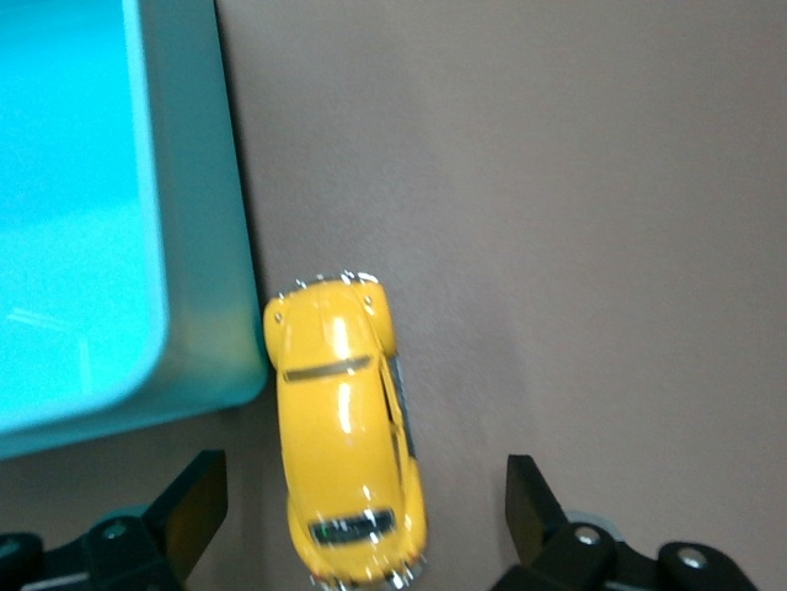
Is the turquoise bin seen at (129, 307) on the left or right of the gripper as seen in the photo? -> With the gripper as reference, the turquoise bin sits to the left.
what in-plane offset gets the end effector aligned with the car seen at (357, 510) in the wrist cam view -> For a straight-on approach to the car, shift the end effector 0.2 cm left and 0.3 cm down.
How far should the fingers shift up or down, in the wrist frame, to be in line with the turquoise bin? -> Seen from the wrist camera, the turquoise bin sits off the gripper axis vertically, at 5.6 cm up.
I'd like the distance from the camera to the car. -> The car lies at roughly 15.0 cm from the camera.
how much further does the gripper need to advance to be level with the turquoise bin -> The approach-axis offset between the TCP and the turquoise bin is 3.9 cm.
